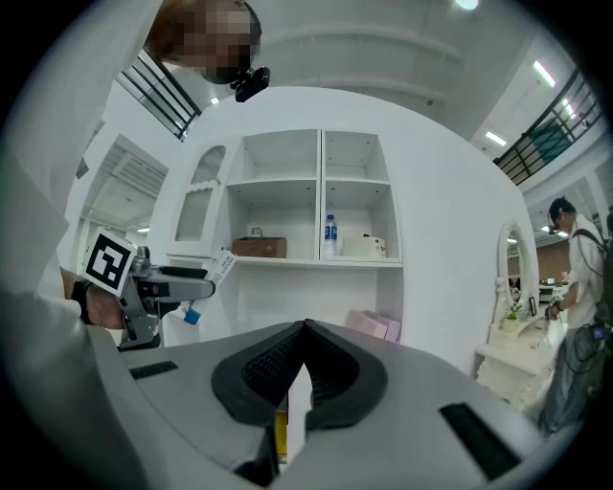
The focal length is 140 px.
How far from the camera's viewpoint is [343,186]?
21.02 inches

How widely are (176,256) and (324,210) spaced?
0.645m

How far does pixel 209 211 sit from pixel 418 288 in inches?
39.29

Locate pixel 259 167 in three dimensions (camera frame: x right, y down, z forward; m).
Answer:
(-0.301, -0.487, 0.815)

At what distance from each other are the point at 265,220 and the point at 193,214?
0.351 meters

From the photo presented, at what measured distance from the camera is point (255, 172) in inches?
31.04

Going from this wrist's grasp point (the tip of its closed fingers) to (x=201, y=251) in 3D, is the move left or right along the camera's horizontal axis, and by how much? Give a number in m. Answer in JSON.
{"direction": "left", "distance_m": 0.395}

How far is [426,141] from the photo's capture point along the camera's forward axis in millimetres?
764

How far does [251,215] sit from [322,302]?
59.0 centimetres

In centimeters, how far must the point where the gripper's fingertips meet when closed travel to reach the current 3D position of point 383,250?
49.1

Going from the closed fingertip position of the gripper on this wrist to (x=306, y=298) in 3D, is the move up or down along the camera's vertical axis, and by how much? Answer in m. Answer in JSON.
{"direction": "down", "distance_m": 0.200}

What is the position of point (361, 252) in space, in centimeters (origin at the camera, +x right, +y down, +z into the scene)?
(19.9, 2.4, 50.9)

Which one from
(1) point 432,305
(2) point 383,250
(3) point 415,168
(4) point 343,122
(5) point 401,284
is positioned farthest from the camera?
(4) point 343,122

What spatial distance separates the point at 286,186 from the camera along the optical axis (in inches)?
22.15

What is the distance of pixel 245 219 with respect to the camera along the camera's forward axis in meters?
0.722

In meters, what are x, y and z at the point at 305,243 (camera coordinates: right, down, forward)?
(-0.011, -0.010, 0.708)

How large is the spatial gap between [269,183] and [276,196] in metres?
0.100

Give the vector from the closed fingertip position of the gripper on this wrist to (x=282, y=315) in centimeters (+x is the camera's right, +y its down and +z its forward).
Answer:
(-11.7, 29.1, 56.0)

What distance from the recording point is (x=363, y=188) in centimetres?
53.5

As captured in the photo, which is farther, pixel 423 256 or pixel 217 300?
pixel 423 256

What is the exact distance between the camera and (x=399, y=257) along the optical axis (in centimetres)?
43.2

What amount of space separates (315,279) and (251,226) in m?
0.441

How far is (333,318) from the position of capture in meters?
0.641

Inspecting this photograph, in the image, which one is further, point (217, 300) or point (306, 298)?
point (306, 298)

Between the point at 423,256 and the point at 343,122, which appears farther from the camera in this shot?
the point at 343,122

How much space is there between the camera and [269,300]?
68.4 cm

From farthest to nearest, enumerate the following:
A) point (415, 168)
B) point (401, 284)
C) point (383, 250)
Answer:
point (415, 168) > point (383, 250) > point (401, 284)
